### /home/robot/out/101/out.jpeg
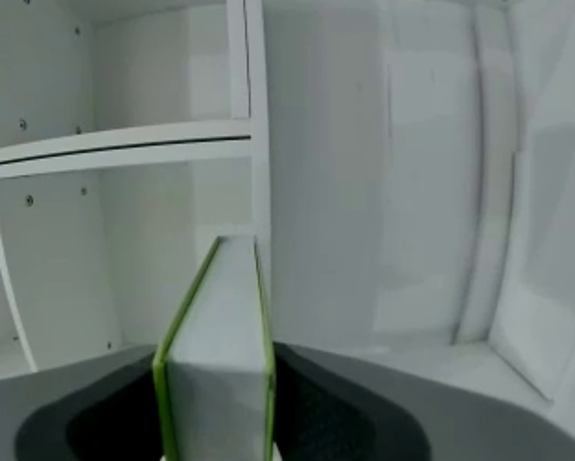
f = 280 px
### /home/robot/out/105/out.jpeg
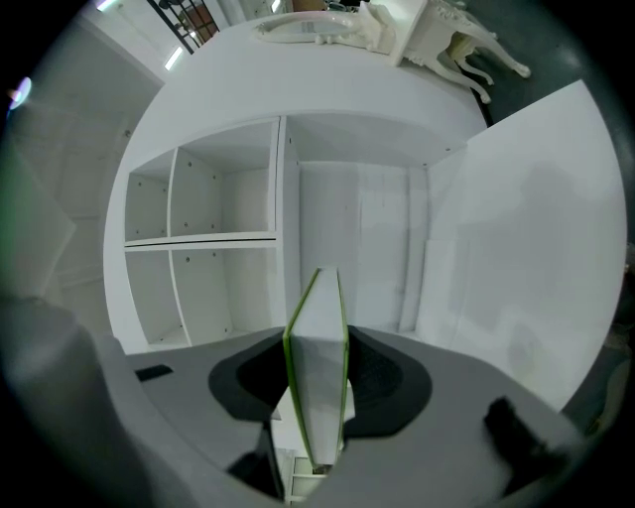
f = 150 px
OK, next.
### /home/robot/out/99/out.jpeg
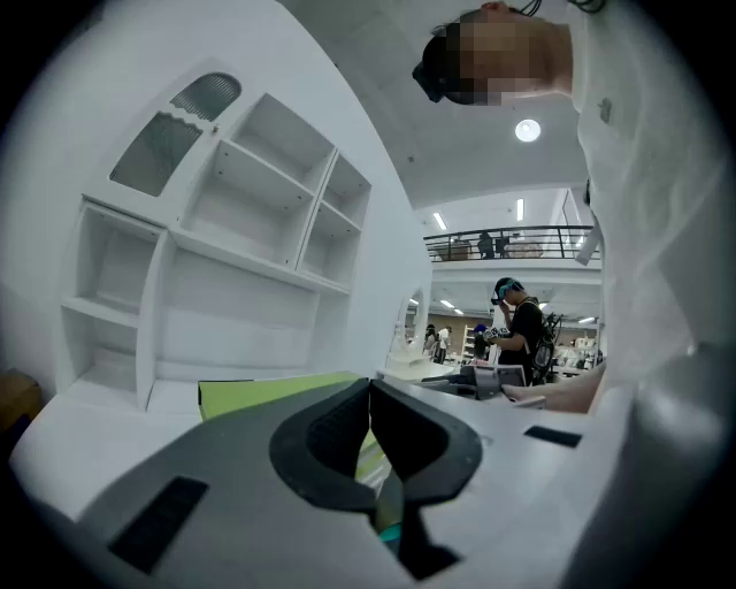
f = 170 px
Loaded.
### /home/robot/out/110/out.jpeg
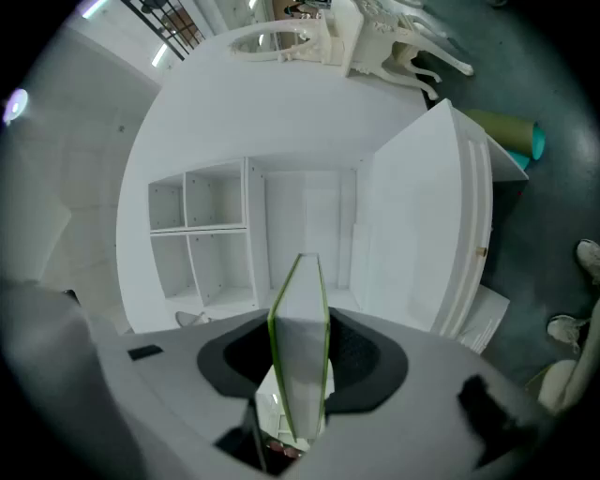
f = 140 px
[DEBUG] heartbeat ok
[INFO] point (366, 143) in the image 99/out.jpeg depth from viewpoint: 1181 millimeters
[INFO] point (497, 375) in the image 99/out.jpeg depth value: 171 millimeters
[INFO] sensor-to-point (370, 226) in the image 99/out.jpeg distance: 1259 millimeters
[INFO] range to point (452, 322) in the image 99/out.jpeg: 5739 millimeters
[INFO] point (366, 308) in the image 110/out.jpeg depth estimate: 575 millimeters
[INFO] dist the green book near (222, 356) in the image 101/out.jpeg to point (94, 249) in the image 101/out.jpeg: 474 millimeters
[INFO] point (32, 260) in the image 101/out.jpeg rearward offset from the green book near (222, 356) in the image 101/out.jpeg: 191 millimeters
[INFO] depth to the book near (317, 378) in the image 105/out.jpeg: 75 millimeters
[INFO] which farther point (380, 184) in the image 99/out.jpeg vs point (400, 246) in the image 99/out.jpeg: point (400, 246) in the image 99/out.jpeg
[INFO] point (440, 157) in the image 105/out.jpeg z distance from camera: 377 millimeters
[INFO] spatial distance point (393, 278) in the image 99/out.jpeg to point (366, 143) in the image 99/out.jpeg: 1212 millimeters
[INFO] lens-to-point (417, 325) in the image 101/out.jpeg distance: 587 millimeters
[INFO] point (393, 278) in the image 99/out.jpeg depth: 1550 millimeters
